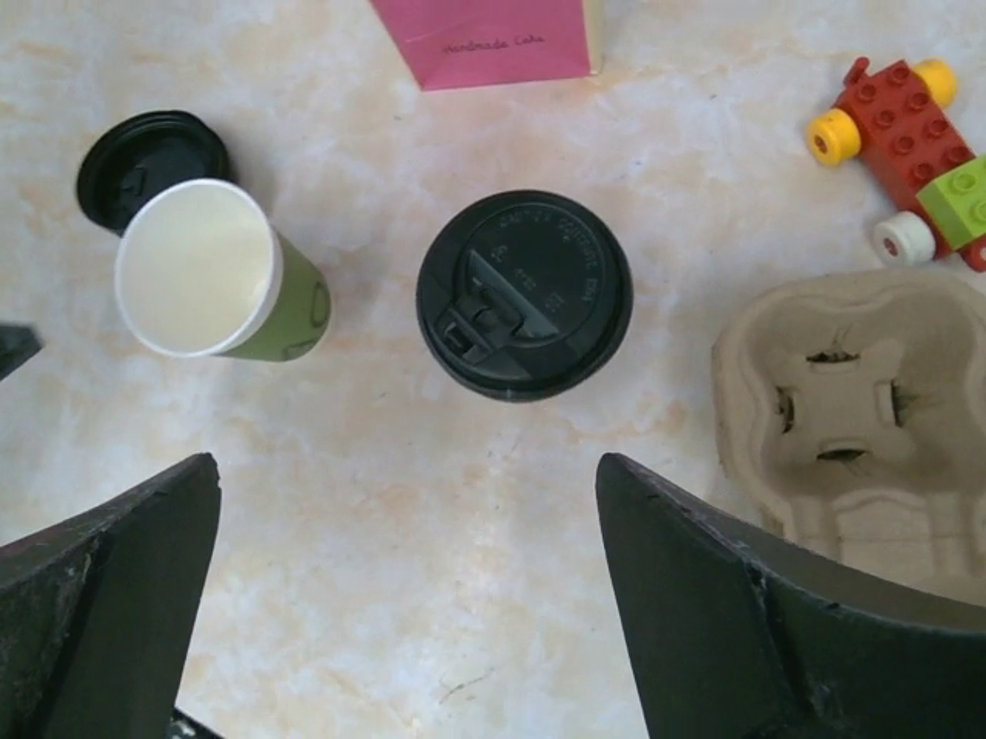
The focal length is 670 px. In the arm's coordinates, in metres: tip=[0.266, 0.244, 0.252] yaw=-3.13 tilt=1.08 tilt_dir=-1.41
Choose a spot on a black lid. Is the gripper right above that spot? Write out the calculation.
Black lid: pixel (523, 285)
Where the gripper would land: (528, 488)
Error right in the image ~ 0.013 m
Error up in the image ~ 0.079 m
Image right, in the arm's axes = (cos(yaw), sin(yaw)) = (cos(-3.13), sin(-3.13)) = (-1.000, -0.012)
Image up, in the arm's axes = (-sin(yaw), cos(yaw)) = (0.012, -1.000)
Move = error right * image right + error up * image up = 0.013 * (-1.000, -0.012) + 0.079 * (0.012, -1.000) = (-0.012, -0.079) m
Goal = tip + move = (0.266, 0.244) + (-0.012, -0.079) = (0.254, 0.165) m
Length of the move = sqrt((-0.012)**2 + (-0.079)**2) = 0.080 m
Lined up (within 0.02 m)? 0.080 >= 0.02, so no
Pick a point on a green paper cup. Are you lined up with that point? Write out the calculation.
Green paper cup: pixel (222, 296)
Where the gripper would land: (528, 488)
Error right in the image ~ -0.154 m
Error up in the image ~ 0.101 m
Image right, in the arm's axes = (cos(yaw), sin(yaw)) = (cos(-3.13), sin(-3.13)) = (-1.000, -0.012)
Image up, in the arm's axes = (-sin(yaw), cos(yaw)) = (0.012, -1.000)
Move = error right * image right + error up * image up = -0.154 * (-1.000, -0.012) + 0.101 * (0.012, -1.000) = (0.155, -0.099) m
Goal = tip + move = (0.266, 0.244) + (0.155, -0.099) = (0.421, 0.145) m
Length of the move = sqrt(0.155**2 + (-0.099)**2) = 0.184 m
Lined up (within 0.02 m)? 0.184 >= 0.02, so no
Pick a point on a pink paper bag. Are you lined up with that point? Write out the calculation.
Pink paper bag: pixel (472, 42)
Where the gripper would land: (528, 488)
Error right in the image ~ -0.018 m
Error up in the image ~ 0.244 m
Image right, in the arm's axes = (cos(yaw), sin(yaw)) = (cos(-3.13), sin(-3.13)) = (-1.000, -0.012)
Image up, in the arm's axes = (-sin(yaw), cos(yaw)) = (0.012, -1.000)
Move = error right * image right + error up * image up = -0.018 * (-1.000, -0.012) + 0.244 * (0.012, -1.000) = (0.021, -0.244) m
Goal = tip + move = (0.266, 0.244) + (0.021, -0.244) = (0.287, 0.000) m
Length of the move = sqrt(0.021**2 + (-0.244)**2) = 0.245 m
Lined up (within 0.02 m)? 0.245 >= 0.02, so no
